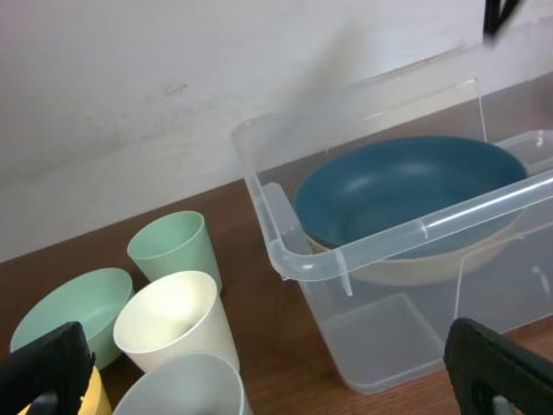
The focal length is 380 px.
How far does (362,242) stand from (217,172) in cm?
46.4

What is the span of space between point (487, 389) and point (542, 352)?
0.219 metres

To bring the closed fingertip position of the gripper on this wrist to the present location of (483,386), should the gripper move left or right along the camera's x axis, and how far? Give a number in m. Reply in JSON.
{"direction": "right", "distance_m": 0.048}

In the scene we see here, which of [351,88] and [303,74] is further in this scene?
[303,74]

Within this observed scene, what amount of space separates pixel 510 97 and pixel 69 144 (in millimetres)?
609

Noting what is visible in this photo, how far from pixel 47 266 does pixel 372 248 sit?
54.9 centimetres

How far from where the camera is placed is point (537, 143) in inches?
17.91

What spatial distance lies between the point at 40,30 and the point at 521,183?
590 mm

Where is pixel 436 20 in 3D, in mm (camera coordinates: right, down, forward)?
(246, -289, 576)

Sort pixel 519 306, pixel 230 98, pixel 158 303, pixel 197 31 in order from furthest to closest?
pixel 230 98
pixel 197 31
pixel 158 303
pixel 519 306

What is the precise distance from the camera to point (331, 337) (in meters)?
0.225

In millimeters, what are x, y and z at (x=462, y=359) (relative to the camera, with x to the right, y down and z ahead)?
(44, 36, 89)

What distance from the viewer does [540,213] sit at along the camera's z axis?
20.9 cm

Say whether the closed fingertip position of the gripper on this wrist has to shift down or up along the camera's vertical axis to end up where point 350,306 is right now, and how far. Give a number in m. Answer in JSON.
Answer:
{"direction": "down", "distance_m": 0.022}

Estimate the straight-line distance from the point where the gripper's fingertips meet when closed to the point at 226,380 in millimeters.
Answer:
131

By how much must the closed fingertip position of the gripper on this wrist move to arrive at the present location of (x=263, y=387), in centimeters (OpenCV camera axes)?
(-0.8, 10.4, 18.9)

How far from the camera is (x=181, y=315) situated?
30.2 cm

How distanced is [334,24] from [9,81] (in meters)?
0.475

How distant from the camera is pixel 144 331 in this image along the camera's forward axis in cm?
28.0

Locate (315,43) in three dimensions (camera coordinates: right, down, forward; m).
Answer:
(0.058, -0.247, 0.562)

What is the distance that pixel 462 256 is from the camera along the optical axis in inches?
8.31

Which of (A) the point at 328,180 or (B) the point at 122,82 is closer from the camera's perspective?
(A) the point at 328,180

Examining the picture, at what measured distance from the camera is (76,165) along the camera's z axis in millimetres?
580

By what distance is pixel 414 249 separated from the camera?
19.0 centimetres

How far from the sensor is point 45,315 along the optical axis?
38.2cm

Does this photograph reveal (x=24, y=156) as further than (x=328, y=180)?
Yes

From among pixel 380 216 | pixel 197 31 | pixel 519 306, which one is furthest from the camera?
pixel 197 31
